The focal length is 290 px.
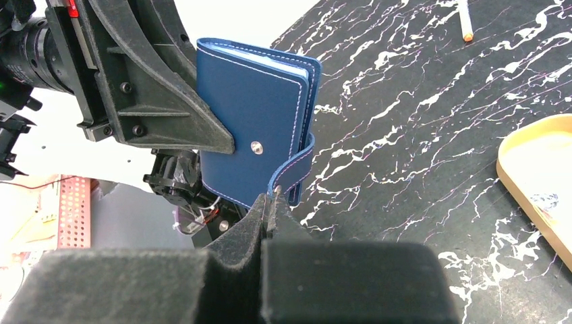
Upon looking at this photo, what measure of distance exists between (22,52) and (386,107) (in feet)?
1.446

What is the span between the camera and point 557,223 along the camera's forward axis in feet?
0.978

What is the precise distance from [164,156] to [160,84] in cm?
31.0

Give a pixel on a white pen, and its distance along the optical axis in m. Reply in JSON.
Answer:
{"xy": [464, 19], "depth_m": 0.463}

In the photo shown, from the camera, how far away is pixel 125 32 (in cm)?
16.5

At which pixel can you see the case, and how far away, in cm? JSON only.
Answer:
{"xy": [253, 135], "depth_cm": 17.5}

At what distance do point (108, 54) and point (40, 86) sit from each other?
0.100 m

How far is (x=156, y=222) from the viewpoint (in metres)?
0.625

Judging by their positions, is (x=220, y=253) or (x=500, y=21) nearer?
(x=220, y=253)

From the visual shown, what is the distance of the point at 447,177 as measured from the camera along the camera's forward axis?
0.388 meters

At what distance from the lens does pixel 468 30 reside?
1.484ft

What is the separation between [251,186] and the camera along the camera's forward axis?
195 millimetres

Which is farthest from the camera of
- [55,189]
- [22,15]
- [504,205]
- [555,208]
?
[55,189]

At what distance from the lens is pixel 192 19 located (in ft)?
2.030

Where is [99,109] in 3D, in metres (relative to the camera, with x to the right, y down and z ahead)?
(-0.123, -0.036, 0.190)

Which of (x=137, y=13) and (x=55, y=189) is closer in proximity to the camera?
(x=137, y=13)

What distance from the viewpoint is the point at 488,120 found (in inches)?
15.44

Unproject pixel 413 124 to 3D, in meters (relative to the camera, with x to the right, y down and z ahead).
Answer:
(0.191, -0.061, 0.440)

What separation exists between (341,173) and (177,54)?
328 millimetres
